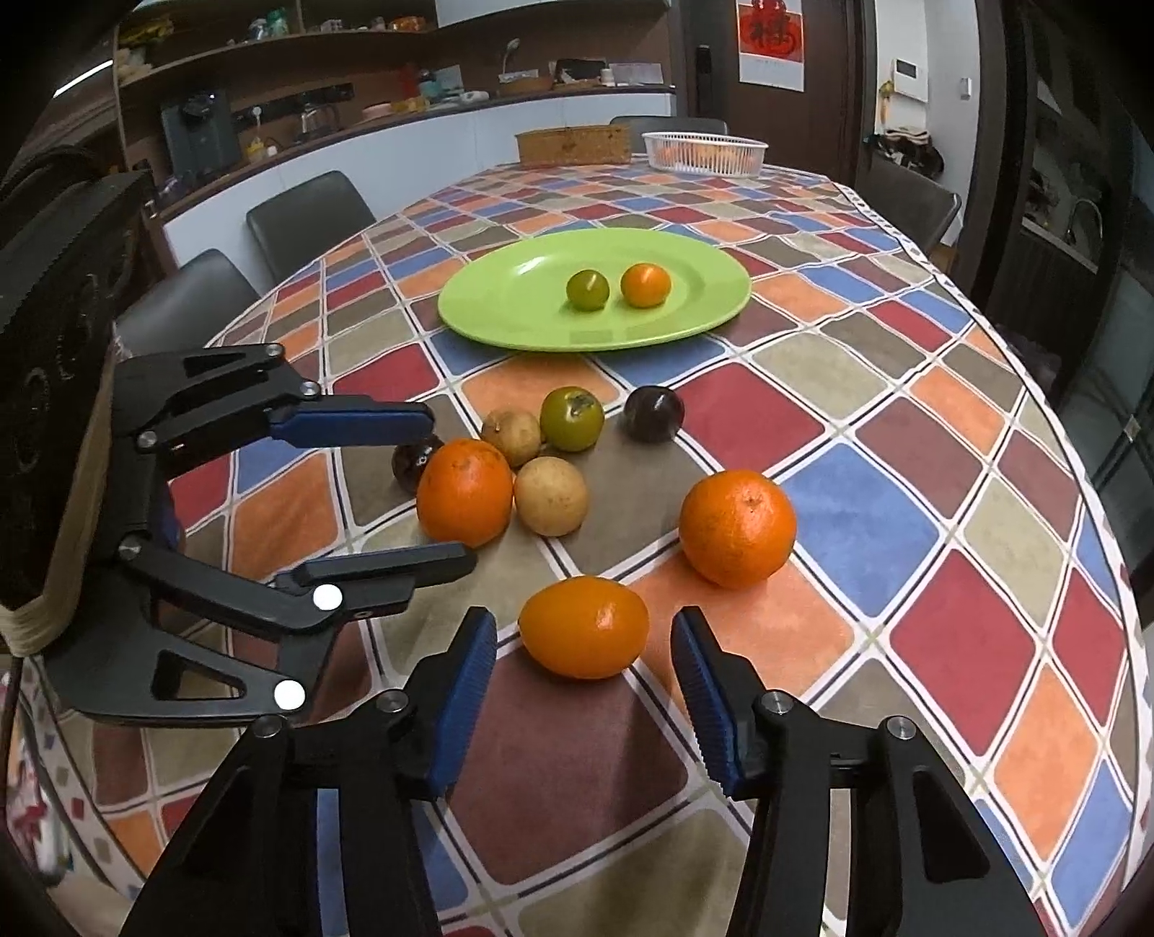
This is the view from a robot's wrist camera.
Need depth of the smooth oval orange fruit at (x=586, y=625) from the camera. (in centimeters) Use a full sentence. In camera coordinates, the smooth oval orange fruit at (x=586, y=625) has a depth of 11.5 centimeters.
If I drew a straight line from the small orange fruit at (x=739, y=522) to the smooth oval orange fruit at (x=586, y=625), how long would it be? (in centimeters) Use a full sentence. As the crow flies, the small orange fruit at (x=739, y=522) to the smooth oval orange fruit at (x=586, y=625) is 5.5 centimeters.
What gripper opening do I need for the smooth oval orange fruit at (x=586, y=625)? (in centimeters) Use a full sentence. The width across the smooth oval orange fruit at (x=586, y=625) works out to 3.7 centimeters.
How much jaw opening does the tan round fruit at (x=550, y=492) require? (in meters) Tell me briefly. The tan round fruit at (x=550, y=492) measures 0.026 meters across.
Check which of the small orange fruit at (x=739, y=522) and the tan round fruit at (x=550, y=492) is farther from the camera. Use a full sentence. Seen from the camera, of the small orange fruit at (x=739, y=522) and the tan round fruit at (x=550, y=492) the further one is the tan round fruit.
